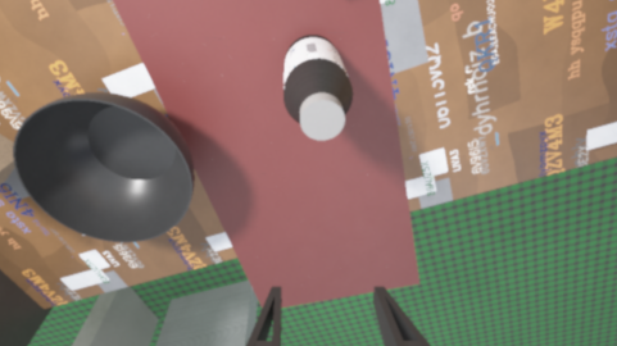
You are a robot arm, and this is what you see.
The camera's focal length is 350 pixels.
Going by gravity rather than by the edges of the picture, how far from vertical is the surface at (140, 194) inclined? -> 41°
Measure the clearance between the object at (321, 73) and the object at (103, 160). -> 11 centimeters
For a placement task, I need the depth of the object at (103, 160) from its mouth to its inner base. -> 7 centimeters
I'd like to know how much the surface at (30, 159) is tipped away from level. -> 79°
